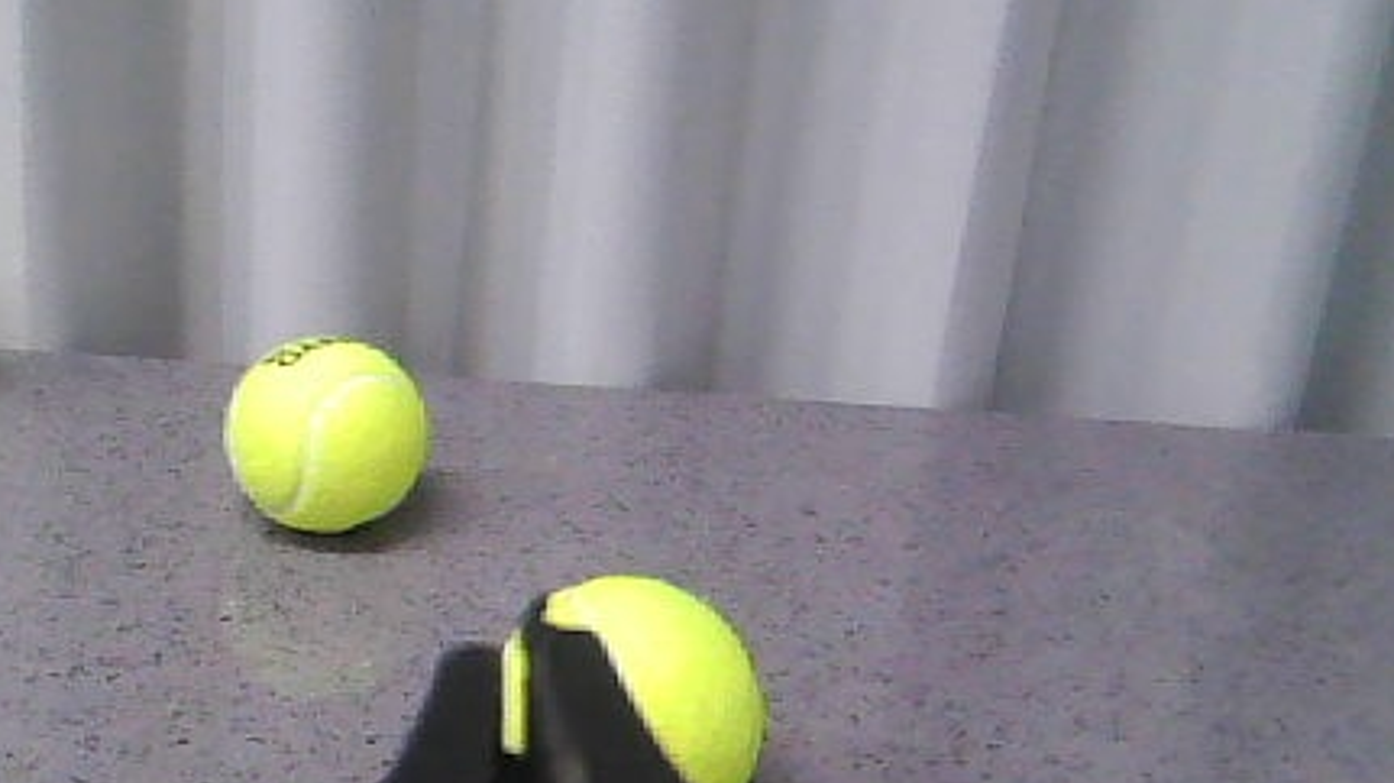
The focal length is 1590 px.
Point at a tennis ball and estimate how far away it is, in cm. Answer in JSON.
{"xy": [328, 435], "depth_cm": 51.5}
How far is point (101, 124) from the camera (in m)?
0.67
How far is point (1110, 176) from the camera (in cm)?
68.9
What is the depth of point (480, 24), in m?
0.67
